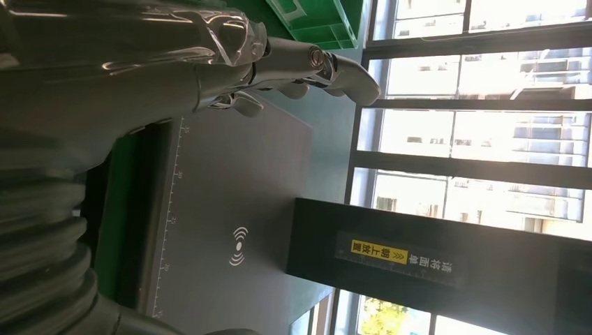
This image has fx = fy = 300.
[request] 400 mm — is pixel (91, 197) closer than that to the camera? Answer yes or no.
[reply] Yes
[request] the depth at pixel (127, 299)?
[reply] Roughly 25.6 cm
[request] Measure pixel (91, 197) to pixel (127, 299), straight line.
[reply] Roughly 9.4 cm
